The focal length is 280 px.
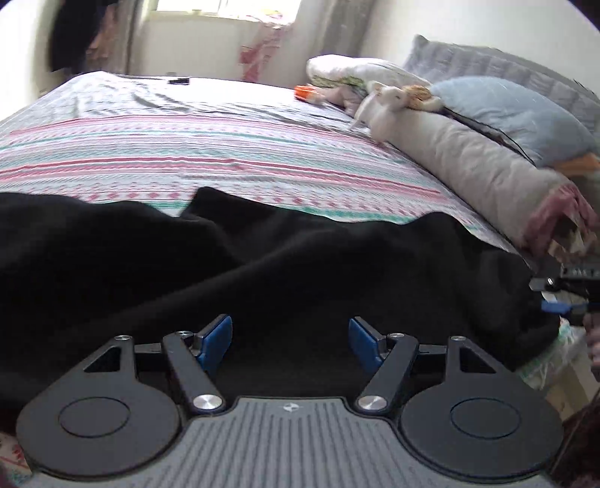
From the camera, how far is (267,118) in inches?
28.51

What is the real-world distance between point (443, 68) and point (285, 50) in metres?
1.390

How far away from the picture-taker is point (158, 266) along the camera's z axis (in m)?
0.196

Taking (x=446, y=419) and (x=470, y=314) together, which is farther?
(x=470, y=314)

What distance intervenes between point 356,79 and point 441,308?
1102mm

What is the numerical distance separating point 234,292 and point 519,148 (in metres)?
0.710

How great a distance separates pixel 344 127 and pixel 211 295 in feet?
2.850

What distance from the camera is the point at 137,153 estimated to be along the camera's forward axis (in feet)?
1.307

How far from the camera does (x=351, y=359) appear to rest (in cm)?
20.2

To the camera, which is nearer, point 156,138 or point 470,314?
point 470,314

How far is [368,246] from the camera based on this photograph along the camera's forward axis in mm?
281

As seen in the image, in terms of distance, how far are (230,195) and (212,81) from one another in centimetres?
130.0

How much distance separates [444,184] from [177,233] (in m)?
0.709

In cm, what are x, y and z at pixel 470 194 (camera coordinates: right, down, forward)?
(43.4, -15.0, 56.6)

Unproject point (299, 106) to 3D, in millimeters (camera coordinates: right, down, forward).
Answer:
(35, -619, 1037)

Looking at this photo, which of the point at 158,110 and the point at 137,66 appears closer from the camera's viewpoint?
the point at 158,110

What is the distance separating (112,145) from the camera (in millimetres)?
409

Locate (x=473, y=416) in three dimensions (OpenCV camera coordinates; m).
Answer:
(0.043, 0.037, 0.047)

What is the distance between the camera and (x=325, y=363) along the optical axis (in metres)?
0.196

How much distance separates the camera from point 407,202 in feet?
1.600

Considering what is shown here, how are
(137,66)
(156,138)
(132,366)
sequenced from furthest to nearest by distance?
(137,66)
(156,138)
(132,366)

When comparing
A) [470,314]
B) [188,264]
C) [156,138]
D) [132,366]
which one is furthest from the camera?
[156,138]

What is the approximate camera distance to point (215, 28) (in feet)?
5.601
